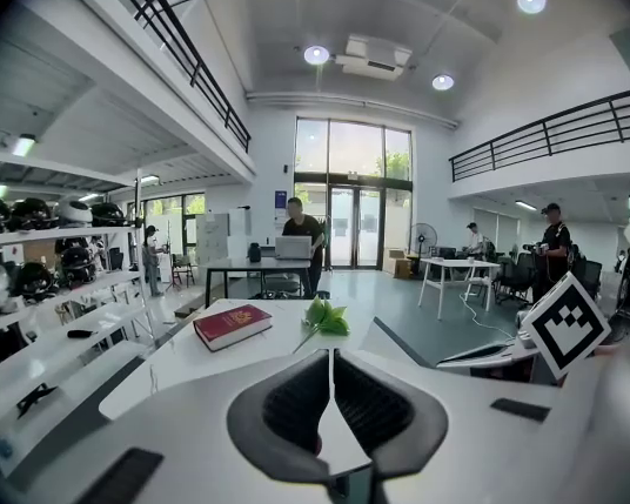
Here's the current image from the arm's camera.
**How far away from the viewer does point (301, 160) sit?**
About 15.4 ft.

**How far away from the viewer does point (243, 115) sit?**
About 12.9 ft.

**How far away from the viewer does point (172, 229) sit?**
About 14.8 ft.

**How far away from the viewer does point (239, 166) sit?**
About 11.5 ft.

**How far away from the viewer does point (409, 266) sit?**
About 13.8 ft.

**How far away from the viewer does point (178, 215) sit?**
About 14.8 ft.

